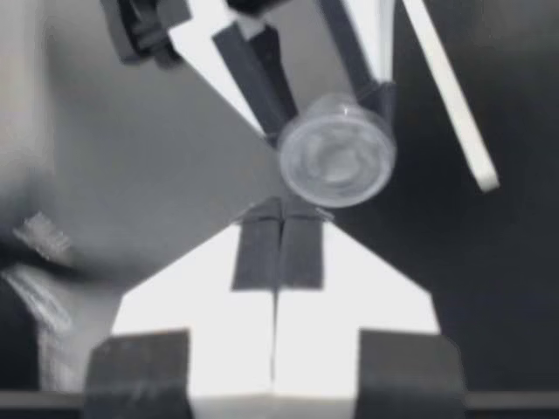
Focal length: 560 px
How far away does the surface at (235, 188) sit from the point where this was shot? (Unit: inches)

13.3 inches.

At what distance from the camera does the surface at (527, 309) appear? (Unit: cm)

23.7 centimeters.

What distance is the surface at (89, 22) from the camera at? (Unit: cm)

46.8 centimeters.

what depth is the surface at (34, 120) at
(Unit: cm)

48.2 centimeters.

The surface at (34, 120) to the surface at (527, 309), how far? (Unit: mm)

420 millimeters.

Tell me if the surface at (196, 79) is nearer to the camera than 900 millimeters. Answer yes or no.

Yes.

